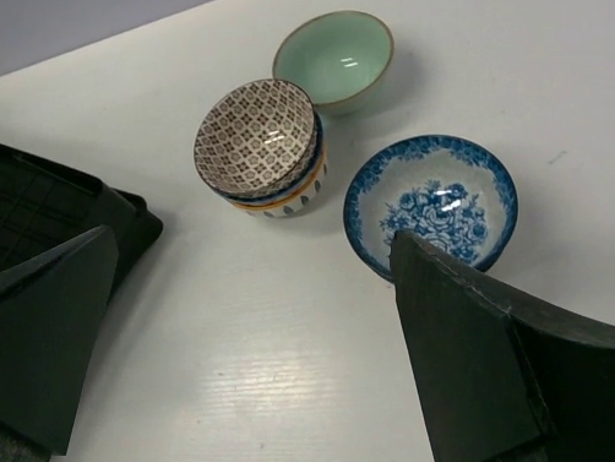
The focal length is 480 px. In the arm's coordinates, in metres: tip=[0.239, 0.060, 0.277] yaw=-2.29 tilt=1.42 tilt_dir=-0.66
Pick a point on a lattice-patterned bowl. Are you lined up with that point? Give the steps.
Lattice-patterned bowl: pixel (255, 135)
Going straight down, the gripper lands at: (390, 376)
Offset right in the picture ~ -0.087 m
Offset up in the picture ~ 0.199 m
Picture right, in the arm's axes = (cos(yaw), sin(yaw)) = (cos(-2.29), sin(-2.29)) = (-0.659, -0.752)
Picture up, in the arm's axes = (-sin(yaw), cos(yaw)) = (0.752, -0.659)
Move = offset right * picture right + offset up * picture up = -0.087 * (-0.659, -0.752) + 0.199 * (0.752, -0.659) = (0.207, -0.066) m
Goal = tip + move = (0.239, 0.060) + (0.207, -0.066) = (0.446, -0.006) m
Length of the move = sqrt(0.207**2 + (-0.066)**2) = 0.217 m
Lined up (within 0.02 m)? 0.217 >= 0.02, so no
